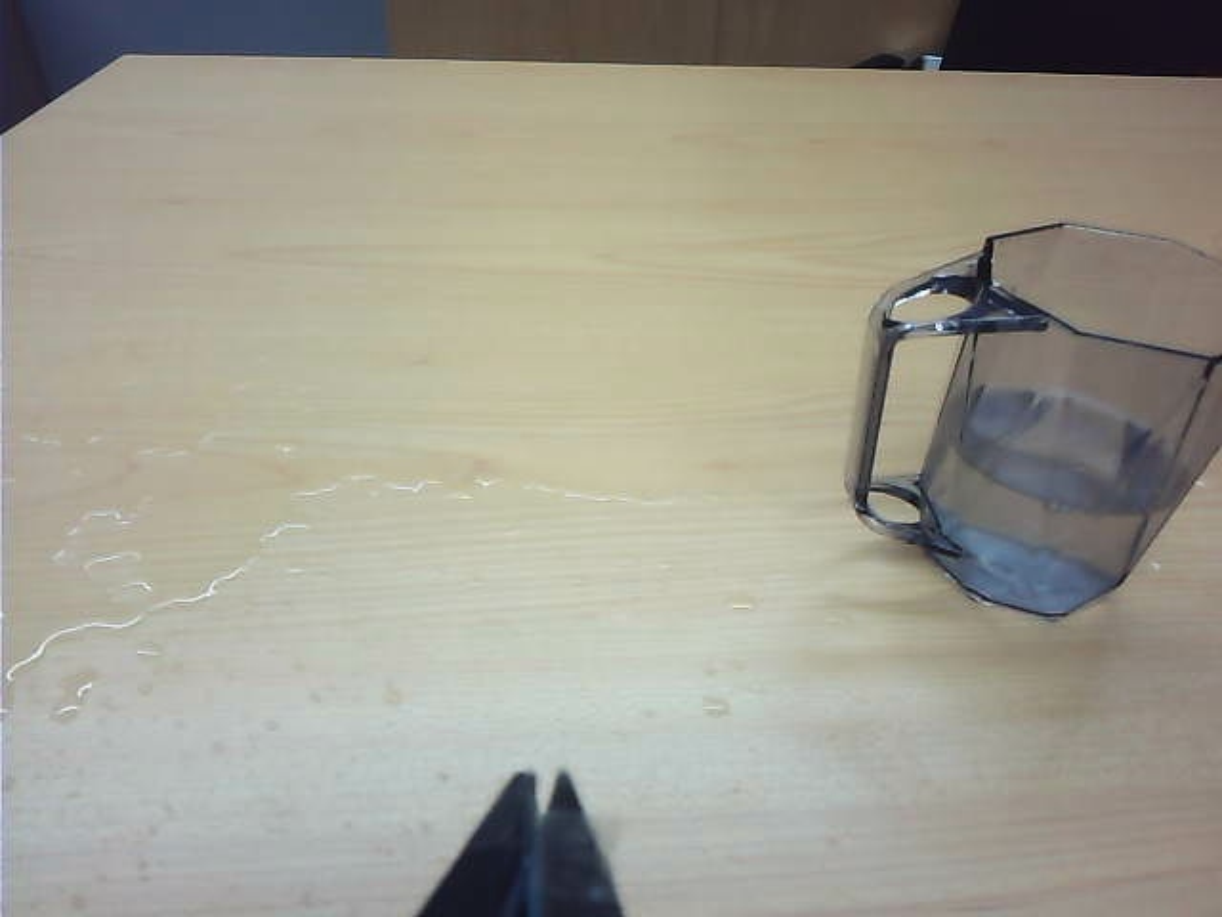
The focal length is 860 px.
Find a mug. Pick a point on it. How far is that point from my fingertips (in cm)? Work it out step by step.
Where the fingertips would meet: pixel (542, 808), depth ≈ 9.5 cm
Mug: pixel (1079, 419), depth ≈ 22.8 cm
Ahead = object depth - fingertip depth = 22.8 - 9.5 = 13.3 cm
Right of the fingertips ≈ 12.8 cm
Down from the fingertips ≈ -4.9 cm
Straight-line distance = √(ahead² + right² + down²) = √(13.3² + 12.8² + (-4.9)²) = 19.1 cm
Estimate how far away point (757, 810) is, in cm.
22.1
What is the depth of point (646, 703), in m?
0.245
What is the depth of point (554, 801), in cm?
22.1
